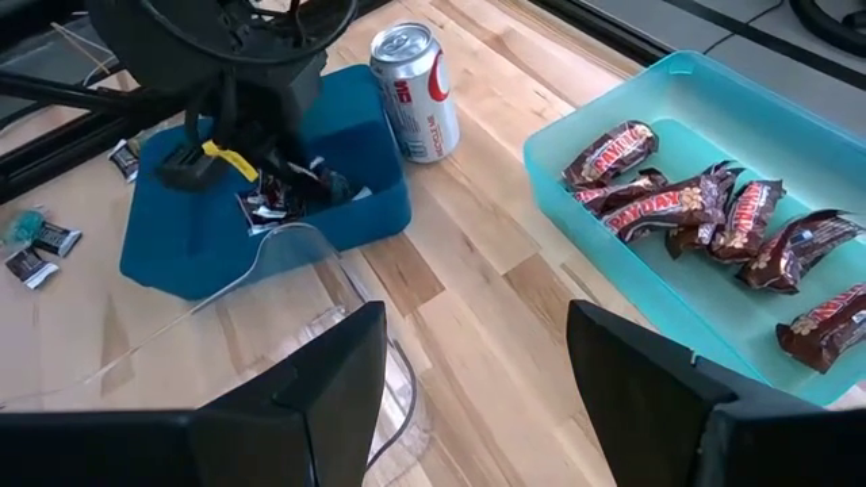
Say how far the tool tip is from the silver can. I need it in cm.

Distance is 30.1 centimetres.

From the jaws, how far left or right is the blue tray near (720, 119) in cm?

It's 23.5 centimetres right.

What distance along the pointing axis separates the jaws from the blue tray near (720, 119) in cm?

Roughly 30.7 centimetres.

